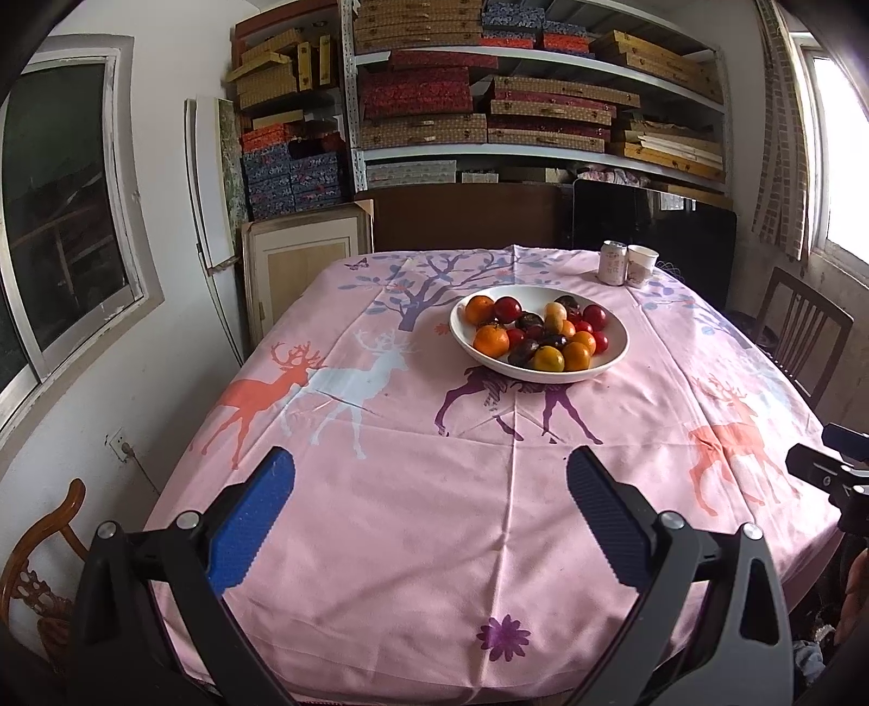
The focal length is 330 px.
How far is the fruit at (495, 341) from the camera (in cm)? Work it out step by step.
Physical size ~ 4.4 cm
Opposite edges: (476, 334), (509, 347)
Size in the image = sqrt((509 - 476)**2 + (347 - 334)**2) = 35 px
Distance from the camera = focal length * physical size / size in the image = 330 * 4.4 / 35 = 41.5 cm
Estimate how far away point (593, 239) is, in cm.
123.7
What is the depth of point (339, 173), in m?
1.337
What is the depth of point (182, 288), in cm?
108.5
